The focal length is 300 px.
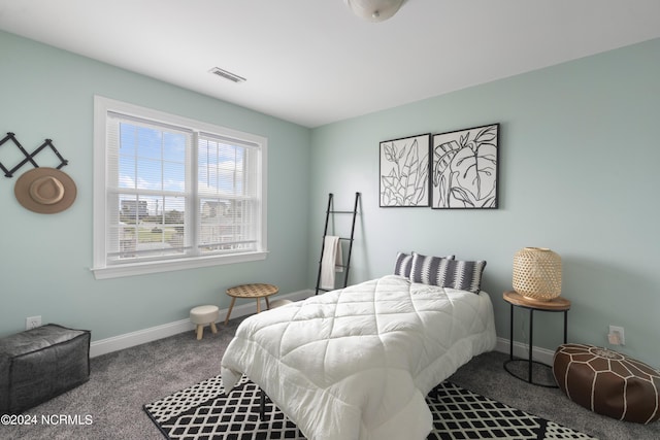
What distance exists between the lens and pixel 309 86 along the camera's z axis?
3070 millimetres

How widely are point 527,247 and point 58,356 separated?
12.1ft

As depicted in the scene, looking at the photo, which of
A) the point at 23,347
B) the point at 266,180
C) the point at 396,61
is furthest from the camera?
the point at 266,180

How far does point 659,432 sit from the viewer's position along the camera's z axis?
1.76 metres

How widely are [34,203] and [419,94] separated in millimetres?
3587

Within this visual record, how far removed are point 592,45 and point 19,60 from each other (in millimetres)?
4324

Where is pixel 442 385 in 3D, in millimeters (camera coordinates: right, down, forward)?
(845, 1242, 2260)

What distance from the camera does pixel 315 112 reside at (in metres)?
3.87

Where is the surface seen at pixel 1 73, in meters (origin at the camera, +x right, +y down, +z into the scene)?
(-2.39, -1.06, 2.20)

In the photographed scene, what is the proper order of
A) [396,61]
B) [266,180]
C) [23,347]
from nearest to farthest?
[23,347]
[396,61]
[266,180]

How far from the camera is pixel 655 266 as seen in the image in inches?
85.7

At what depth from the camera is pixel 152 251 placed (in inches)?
118

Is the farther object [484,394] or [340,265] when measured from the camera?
[340,265]

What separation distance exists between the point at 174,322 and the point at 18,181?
1.76 metres

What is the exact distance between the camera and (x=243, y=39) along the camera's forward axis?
2268 mm

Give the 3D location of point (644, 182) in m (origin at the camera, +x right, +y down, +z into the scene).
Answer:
(2.31, -0.27, 2.22)

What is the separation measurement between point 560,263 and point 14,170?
13.7 feet

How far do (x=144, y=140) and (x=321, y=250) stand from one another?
2.51 m

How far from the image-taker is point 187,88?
317cm

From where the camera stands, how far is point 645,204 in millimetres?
2215

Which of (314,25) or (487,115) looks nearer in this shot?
(314,25)

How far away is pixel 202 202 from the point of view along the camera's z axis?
11.1ft

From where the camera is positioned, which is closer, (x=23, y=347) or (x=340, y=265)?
(x=23, y=347)
